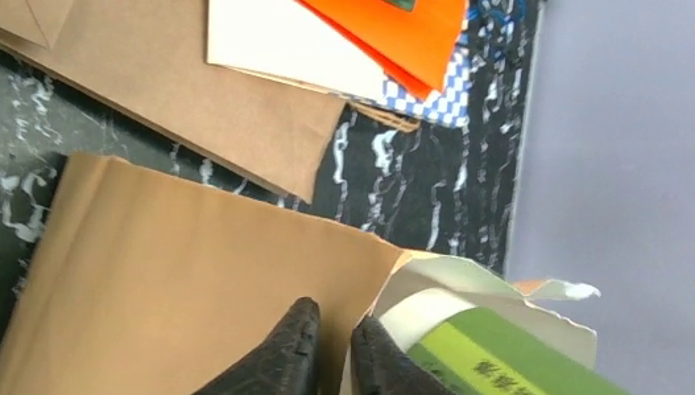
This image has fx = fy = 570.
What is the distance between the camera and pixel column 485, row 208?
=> 0.657 m
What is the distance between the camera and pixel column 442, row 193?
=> 0.601 m
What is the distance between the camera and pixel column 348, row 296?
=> 0.138 m
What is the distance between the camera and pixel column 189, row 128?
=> 0.357 m
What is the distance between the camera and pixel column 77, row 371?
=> 0.227 m
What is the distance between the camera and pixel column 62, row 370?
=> 0.237 m
